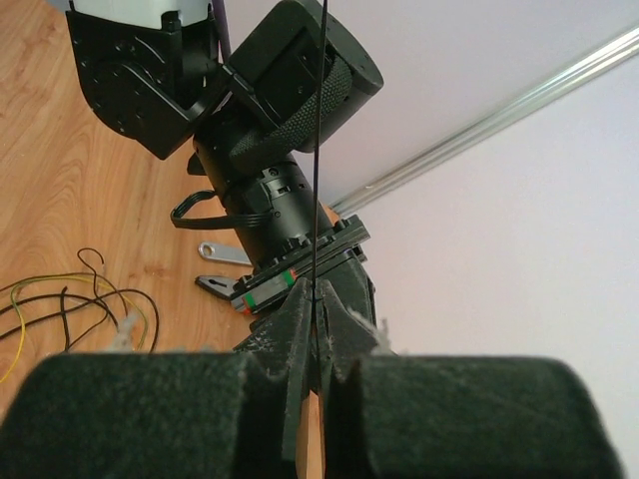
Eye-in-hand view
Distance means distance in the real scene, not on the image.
(1) need distance the point at (606,256) to the point at (415,404)
Reply in plain English.
Solution: I get 66.8 cm.
(2) how far away is the point at (211,258) from the camera in this shot
Reply in plain English.
Solution: The point at (211,258) sits about 53.1 cm away.
(3) Is the point at (415,404) located more distant from the camera compared to the point at (584,120)? Answer yes or no.
Solution: No
(4) How long would a straight line from the point at (293,174) to the point at (584,120) be? Reply in plain English.
Solution: roughly 66.0 cm
(5) How much distance lies between the point at (549,94) and the point at (211,258), point to point? Reply in plain English.
Solution: roughly 67.9 cm
(6) Could you estimate how far the point at (293,174) is from the camera? Reply in plain English.
Solution: About 24.5 cm from the camera.
(7) I want the one farther from the camera, the point at (195,250) or the point at (549,94). Reply in plain English.
Solution: The farther one is the point at (549,94).
